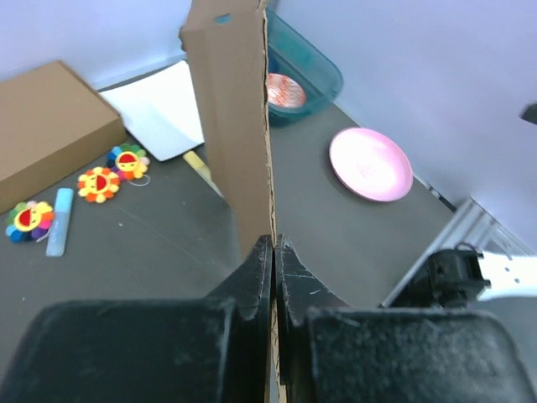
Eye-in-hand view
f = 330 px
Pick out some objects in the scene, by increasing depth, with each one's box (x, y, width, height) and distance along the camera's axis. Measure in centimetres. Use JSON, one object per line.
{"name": "colorful flower toy", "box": [6, 201, 49, 42], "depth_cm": 51.1}
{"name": "light blue tube", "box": [46, 188, 28, 69], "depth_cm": 51.2}
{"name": "brown cardboard box", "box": [0, 61, 126, 151], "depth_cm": 55.6}
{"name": "colorful flower toy", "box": [78, 167, 42, 36], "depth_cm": 56.8}
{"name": "colorful flower toy", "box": [107, 144, 42, 37], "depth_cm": 60.4}
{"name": "pink plate", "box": [329, 128, 85, 74], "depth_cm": 76.3}
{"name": "pink round object", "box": [266, 73, 40, 35], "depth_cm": 77.9}
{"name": "teal plastic bin", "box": [267, 9, 76, 117], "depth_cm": 86.0}

